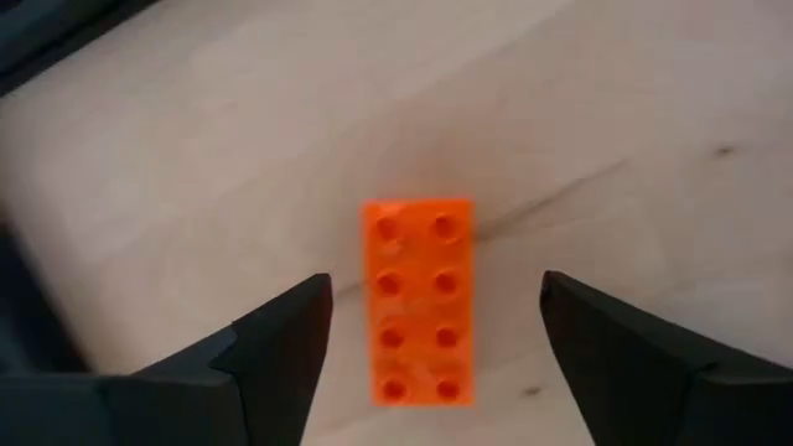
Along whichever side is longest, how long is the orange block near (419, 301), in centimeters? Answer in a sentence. The estimate for the length of the orange block near (419, 301) is 6.3 centimeters.
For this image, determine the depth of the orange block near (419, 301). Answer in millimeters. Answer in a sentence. Seen from the camera, the orange block near (419, 301) lies at a depth of 120 millimeters.
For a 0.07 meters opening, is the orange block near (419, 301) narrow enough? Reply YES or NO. YES.
